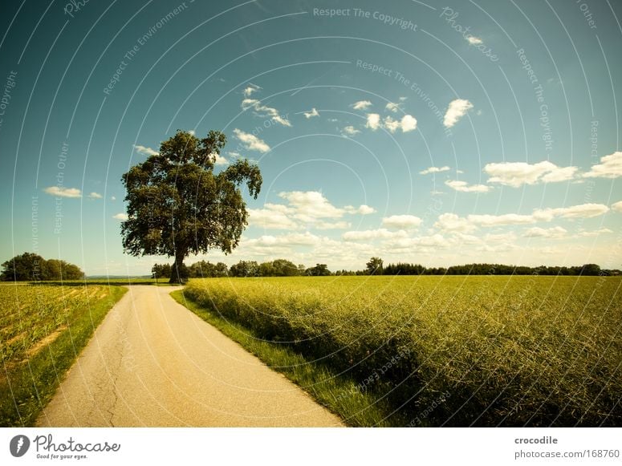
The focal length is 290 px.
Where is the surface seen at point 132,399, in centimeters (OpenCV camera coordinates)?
(-329, 307, 541)

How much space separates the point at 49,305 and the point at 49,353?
1212 centimetres

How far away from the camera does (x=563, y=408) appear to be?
3.52m

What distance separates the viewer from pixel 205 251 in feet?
130

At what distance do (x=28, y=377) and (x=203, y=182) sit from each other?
3287 cm

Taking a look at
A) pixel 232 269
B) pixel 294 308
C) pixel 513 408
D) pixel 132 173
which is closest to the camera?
pixel 513 408

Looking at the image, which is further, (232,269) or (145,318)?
(232,269)

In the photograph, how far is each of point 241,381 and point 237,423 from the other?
171 centimetres

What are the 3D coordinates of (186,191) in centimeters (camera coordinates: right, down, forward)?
(-1615, -540, 3812)

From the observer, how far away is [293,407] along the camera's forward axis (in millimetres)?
5206

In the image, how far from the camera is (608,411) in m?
3.41

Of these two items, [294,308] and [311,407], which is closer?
[311,407]

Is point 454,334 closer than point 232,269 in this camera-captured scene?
Yes

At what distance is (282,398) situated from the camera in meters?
5.58

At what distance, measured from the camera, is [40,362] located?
7355mm

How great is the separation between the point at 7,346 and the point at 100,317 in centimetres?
608

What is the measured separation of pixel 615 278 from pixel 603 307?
1637 inches

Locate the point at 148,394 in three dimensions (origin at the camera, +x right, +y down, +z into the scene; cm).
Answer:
(-315, 312, 568)

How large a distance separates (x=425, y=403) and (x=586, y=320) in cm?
379

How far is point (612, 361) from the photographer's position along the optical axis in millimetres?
3698

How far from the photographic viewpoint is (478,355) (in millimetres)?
4434

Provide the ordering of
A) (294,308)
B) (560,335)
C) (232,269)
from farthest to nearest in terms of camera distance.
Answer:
(232,269), (294,308), (560,335)

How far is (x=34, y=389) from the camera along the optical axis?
18.9 feet
